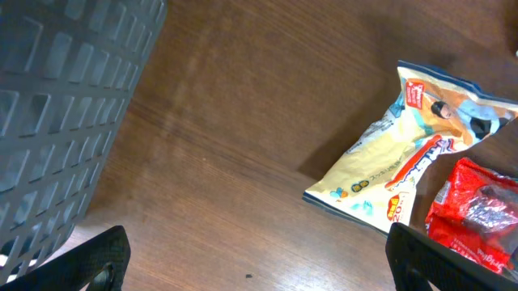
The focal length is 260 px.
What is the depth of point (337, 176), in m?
0.295
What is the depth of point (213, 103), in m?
0.316
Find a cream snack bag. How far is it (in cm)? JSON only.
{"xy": [443, 115], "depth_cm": 23.7}
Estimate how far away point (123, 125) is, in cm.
31.6
